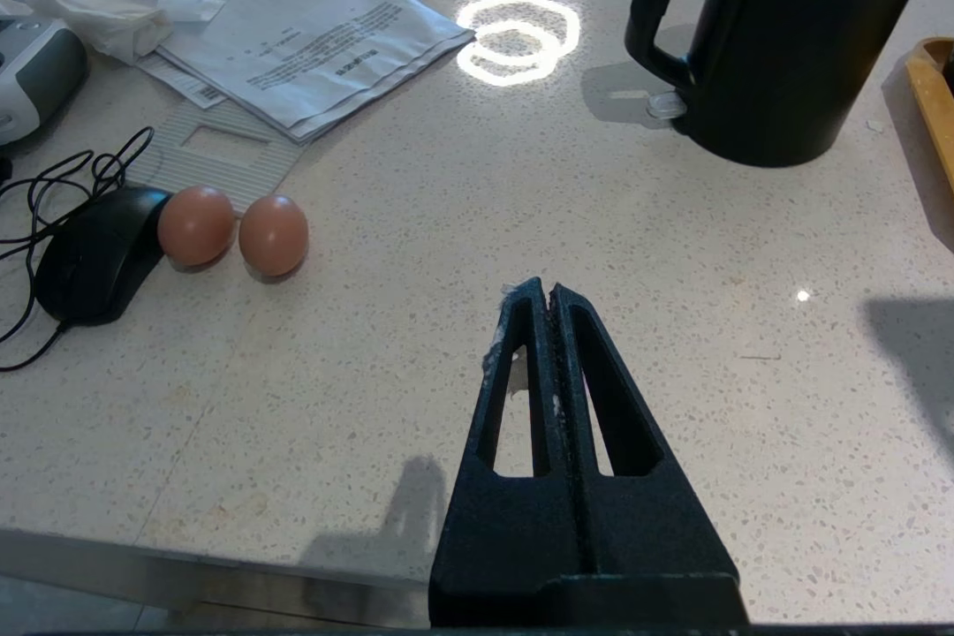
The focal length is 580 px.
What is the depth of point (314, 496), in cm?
32.0
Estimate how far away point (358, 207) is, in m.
0.43
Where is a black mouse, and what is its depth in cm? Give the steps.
Location: (102, 254)
Opposite edges: (55, 319), (146, 187)
Apparent size = sqrt((146 - 55)**2 + (319 - 187)**2) = 160 px
True size ~ 10.9 cm
Depth = focal length * true size / apparent size = 580 * 10.9 / 160 = 39.5 cm
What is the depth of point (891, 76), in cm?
51.7
